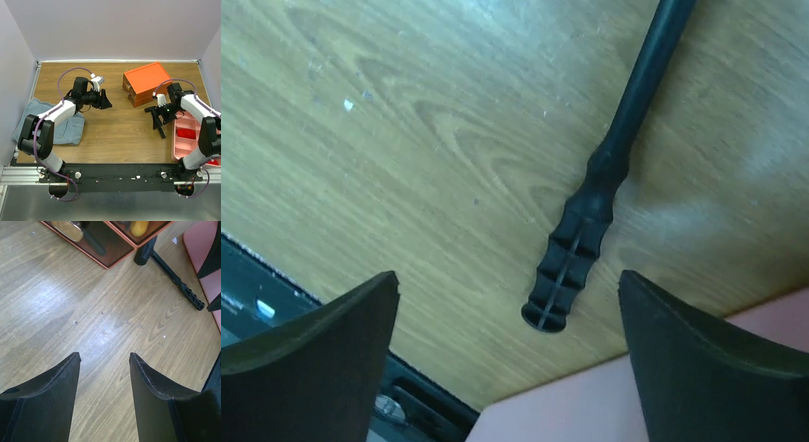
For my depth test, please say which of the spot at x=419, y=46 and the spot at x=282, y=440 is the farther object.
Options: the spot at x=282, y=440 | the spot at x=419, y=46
the spot at x=419, y=46
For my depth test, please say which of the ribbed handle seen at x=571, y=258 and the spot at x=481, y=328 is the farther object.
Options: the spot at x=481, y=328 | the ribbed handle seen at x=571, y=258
the spot at x=481, y=328
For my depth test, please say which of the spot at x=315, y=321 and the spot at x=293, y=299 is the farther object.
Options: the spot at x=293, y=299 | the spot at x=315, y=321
the spot at x=293, y=299
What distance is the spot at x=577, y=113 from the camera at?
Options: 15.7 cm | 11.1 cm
15.7 cm
